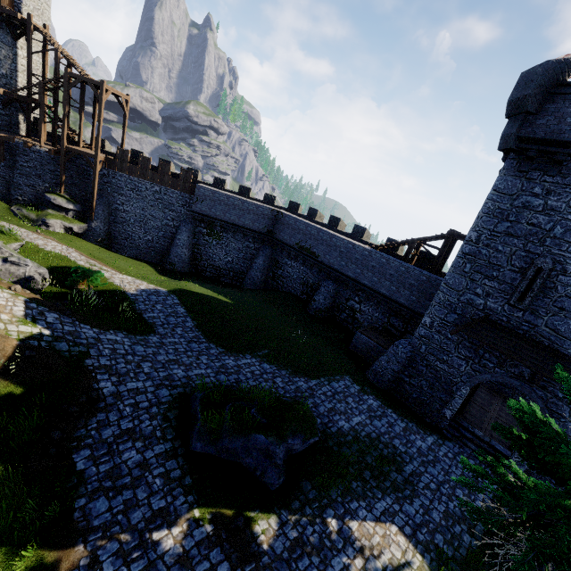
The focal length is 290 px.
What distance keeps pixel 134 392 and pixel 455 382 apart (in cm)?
1525

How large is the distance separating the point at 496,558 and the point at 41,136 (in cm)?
4015

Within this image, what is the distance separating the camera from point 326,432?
41.4 feet

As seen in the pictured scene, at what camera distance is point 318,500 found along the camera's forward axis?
957cm

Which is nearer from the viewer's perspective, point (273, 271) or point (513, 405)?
point (513, 405)

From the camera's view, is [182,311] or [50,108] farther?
[50,108]

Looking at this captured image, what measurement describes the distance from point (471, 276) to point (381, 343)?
7333 millimetres

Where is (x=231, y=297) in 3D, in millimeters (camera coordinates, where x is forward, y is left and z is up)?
(21906, 4142, -924)

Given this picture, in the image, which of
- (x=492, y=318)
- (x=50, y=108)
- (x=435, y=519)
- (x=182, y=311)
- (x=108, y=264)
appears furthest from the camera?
(x=50, y=108)

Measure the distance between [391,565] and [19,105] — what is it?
43.4 meters

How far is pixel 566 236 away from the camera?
1197 centimetres

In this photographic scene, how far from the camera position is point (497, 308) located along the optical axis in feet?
44.9

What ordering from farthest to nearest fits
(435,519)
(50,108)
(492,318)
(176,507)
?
(50,108), (492,318), (435,519), (176,507)

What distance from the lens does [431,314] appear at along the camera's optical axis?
15.7 meters

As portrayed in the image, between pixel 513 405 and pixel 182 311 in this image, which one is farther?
pixel 182 311

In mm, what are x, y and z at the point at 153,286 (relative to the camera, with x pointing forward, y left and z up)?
(19844, 9147, -93)

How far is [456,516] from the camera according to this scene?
1058 cm

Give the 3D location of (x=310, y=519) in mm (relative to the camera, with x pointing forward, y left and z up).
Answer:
(8867, -762, -7274)

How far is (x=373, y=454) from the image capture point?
12.4 meters

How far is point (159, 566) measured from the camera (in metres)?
6.84

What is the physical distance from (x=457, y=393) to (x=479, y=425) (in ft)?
9.71

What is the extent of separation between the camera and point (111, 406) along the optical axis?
390 inches

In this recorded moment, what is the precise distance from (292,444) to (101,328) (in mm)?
9500
